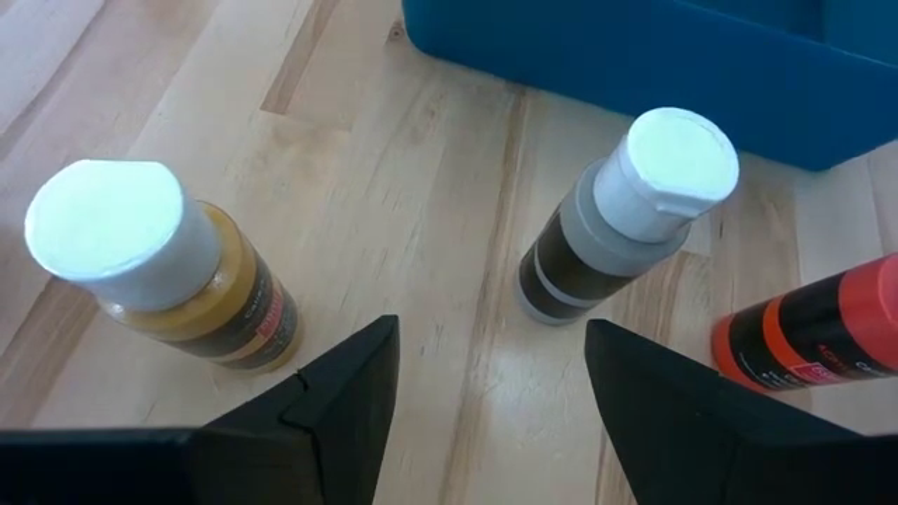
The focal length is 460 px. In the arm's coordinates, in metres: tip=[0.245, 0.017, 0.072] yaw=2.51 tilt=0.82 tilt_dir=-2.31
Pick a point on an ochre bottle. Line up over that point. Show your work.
Ochre bottle: at (184, 281)
Spot straight below the gripper: (458, 391)
Error right in the image ≈ -0.068 m
Error up in the image ≈ 0.006 m
Image right, in the arm's axes = (cos(yaw), sin(yaw)) = (cos(2.51), sin(2.51)) = (-0.807, 0.590)
Image up, in the arm's axes = (-sin(yaw), cos(yaw)) = (-0.590, -0.807)
Move = error right * image right + error up * image up = -0.068 * (-0.807, 0.590) + 0.006 * (-0.590, -0.807) = (0.051, -0.045) m
Goal = tip + move = (0.245, 0.017) + (0.051, -0.045) = (0.296, -0.028) m
Distance to move = sqrt(0.051^2 + (-0.045)^2) = 0.068 m
Lined up to begin with (within 0.02 m)? 0.068 >= 0.02, so no
